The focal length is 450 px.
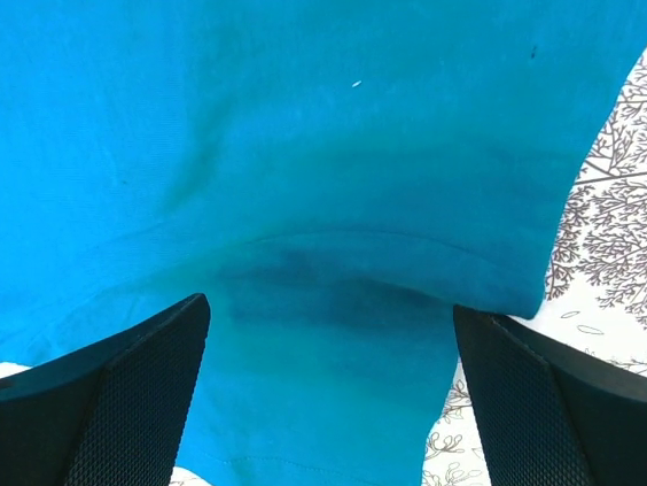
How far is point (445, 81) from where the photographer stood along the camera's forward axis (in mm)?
120

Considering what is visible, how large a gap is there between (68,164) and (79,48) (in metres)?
0.039

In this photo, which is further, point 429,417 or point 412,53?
point 429,417

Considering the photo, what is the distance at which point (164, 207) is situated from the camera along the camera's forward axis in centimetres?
15.5

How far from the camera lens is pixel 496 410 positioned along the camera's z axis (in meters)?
0.111

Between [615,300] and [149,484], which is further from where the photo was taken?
[615,300]

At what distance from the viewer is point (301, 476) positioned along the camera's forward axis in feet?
0.694

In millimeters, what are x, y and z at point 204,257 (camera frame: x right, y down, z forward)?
(-42, 5, 161)

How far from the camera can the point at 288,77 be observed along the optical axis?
12.8 cm

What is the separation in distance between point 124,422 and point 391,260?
0.091 metres

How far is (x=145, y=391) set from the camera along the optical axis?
0.334 ft

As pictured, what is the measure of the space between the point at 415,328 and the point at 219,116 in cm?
9.7

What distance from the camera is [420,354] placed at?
166 millimetres

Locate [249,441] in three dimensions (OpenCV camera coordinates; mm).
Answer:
(-34, 91, 206)

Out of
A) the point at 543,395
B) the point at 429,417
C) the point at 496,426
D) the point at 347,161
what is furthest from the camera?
the point at 429,417

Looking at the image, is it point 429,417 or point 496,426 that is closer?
point 496,426

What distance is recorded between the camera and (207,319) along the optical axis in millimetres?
151

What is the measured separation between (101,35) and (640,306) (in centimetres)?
18.7

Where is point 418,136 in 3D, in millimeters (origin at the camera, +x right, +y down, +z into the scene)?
(27, -30, 127)

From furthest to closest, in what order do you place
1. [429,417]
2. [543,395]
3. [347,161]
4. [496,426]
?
[429,417] → [347,161] → [496,426] → [543,395]

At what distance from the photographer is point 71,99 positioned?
143 mm

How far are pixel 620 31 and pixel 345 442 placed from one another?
0.177 metres

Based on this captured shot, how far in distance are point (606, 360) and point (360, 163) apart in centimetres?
11.1
